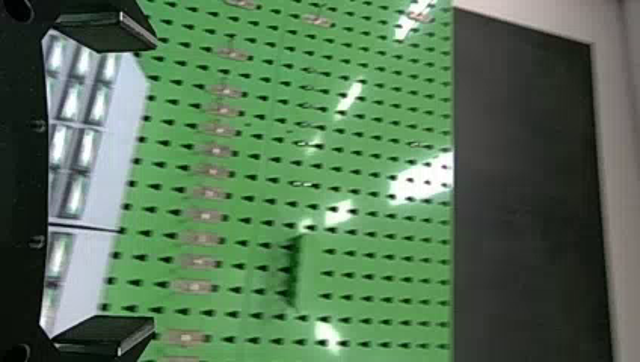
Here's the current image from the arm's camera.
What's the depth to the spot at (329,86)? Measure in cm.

That's 84.0 centimetres.

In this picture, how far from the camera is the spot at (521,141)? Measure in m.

Its depth is about 1.030 metres.

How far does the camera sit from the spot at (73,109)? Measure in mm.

545 millimetres.

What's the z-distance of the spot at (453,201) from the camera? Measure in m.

Looks like 0.945 metres.

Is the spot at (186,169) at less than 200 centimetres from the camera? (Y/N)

Y.

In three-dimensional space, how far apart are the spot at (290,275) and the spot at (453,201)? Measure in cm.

It's about 52.6 centimetres.

